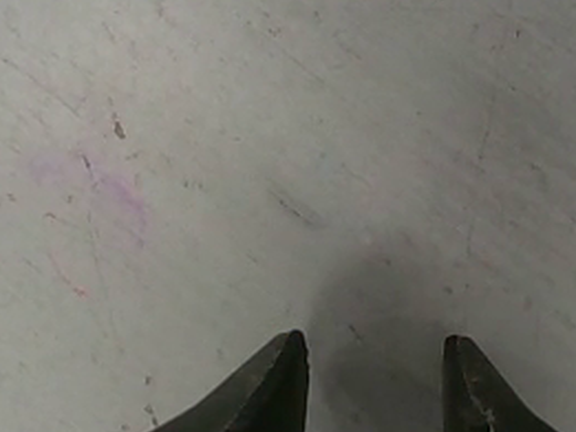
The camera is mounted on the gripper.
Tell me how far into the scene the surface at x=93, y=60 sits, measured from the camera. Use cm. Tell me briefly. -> About 16.5 cm from the camera.
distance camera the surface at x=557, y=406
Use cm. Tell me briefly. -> It's 14.1 cm away.
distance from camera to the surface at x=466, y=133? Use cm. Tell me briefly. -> It's 13.9 cm away.
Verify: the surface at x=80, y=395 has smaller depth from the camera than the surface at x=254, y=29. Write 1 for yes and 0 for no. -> 0
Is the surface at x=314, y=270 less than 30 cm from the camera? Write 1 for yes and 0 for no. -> 1
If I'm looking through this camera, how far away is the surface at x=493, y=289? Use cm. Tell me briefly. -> It's 14.2 cm away.
